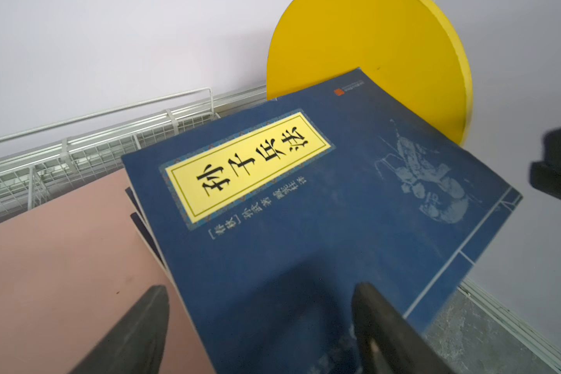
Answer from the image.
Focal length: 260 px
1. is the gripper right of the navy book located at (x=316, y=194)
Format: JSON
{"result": false}
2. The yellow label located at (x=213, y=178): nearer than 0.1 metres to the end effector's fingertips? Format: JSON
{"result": true}
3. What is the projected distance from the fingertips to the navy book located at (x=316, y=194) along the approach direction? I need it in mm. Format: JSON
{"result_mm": 51}
